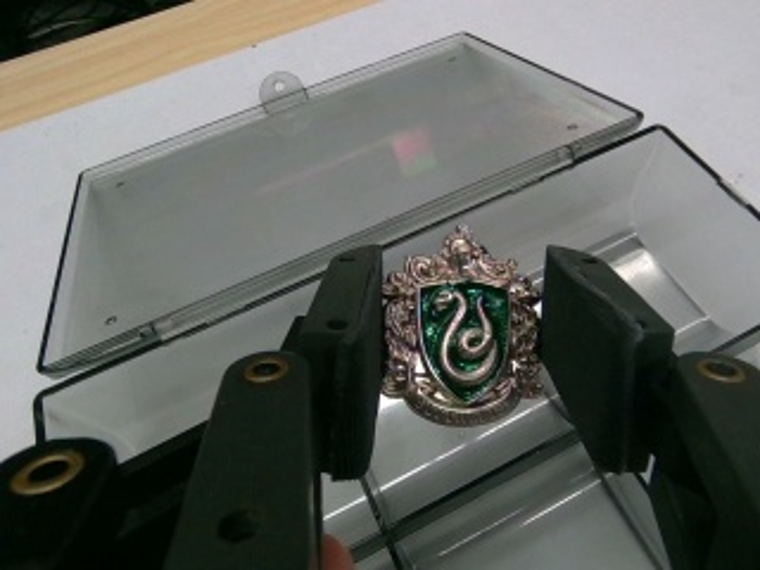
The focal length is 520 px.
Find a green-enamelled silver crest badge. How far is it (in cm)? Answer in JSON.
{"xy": [459, 300], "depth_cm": 10.0}
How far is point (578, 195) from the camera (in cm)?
16.9
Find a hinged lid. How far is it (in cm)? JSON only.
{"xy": [214, 219], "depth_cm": 20.1}
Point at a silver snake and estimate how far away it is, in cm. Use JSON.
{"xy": [473, 343], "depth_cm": 9.7}
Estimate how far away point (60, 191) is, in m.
0.222
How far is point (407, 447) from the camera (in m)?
0.150
